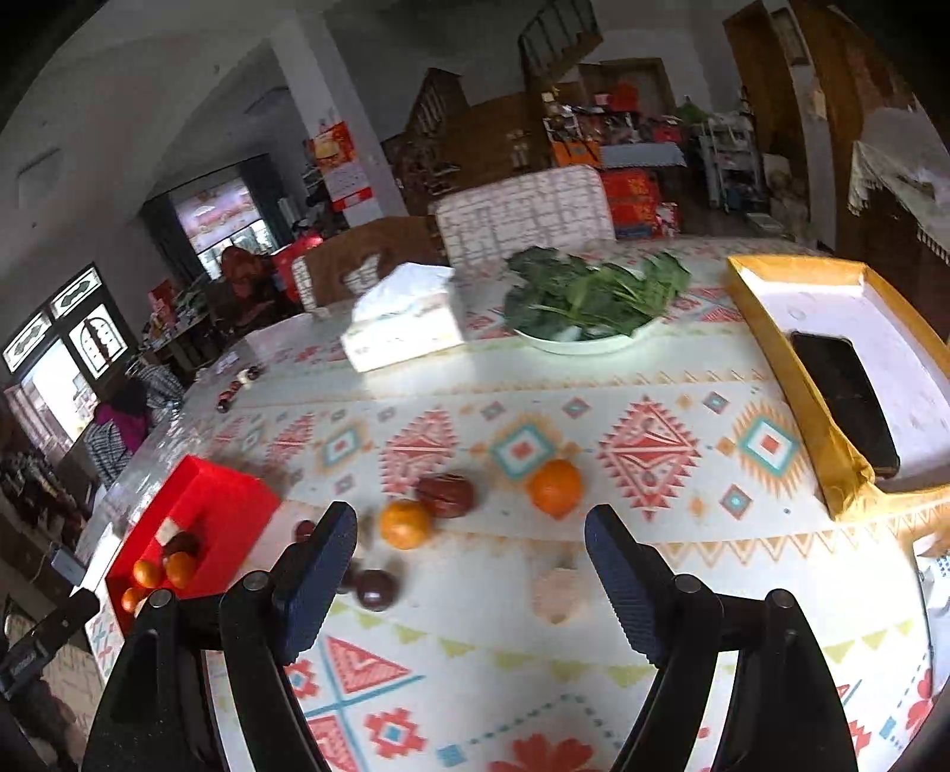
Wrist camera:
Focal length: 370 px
the brown fruit @ <447, 494> how wide
1. 1.2 inches 2. 2.2 inches 3. 0.6 inches 4. 0.3 inches
1
Which of the two, the dark fruit @ <377, 589> or the tissue box, is further from the camera?
1. the tissue box 2. the dark fruit
1
How far off is the tray from whoever took this picture?
1. 5.4 inches 2. 3.4 inches 3. 8.5 inches 4. 13.6 inches
4
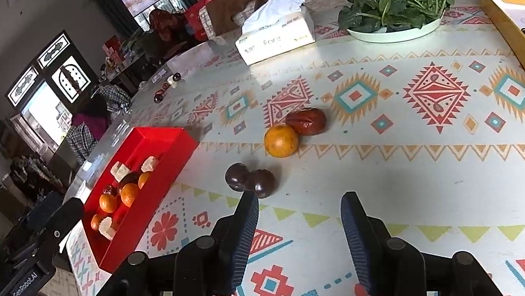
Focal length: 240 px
the red date how wide
1. 0.5 inches 2. 1.1 inches
2
How far off is the red date from whoever took this picture?
1. 9.0 inches 2. 4.1 inches
1
